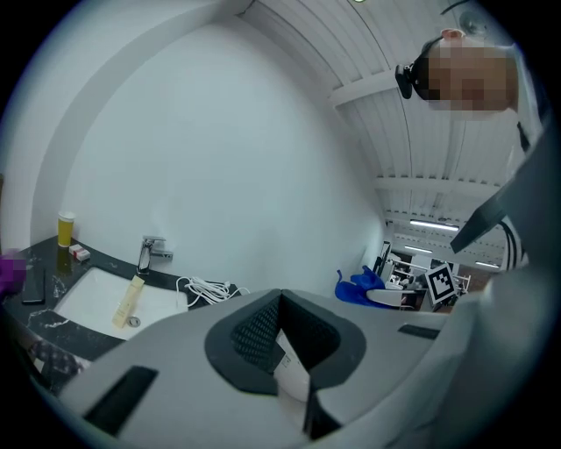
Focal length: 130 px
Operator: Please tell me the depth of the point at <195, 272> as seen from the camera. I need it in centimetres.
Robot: 83.7 centimetres
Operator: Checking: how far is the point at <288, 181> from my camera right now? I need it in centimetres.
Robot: 123.5 centimetres
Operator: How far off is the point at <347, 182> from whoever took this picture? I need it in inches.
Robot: 79.2 inches
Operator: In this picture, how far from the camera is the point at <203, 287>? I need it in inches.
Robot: 27.9 inches
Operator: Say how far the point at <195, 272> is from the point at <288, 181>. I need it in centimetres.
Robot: 110.3 centimetres
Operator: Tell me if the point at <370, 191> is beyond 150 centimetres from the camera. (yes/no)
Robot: yes
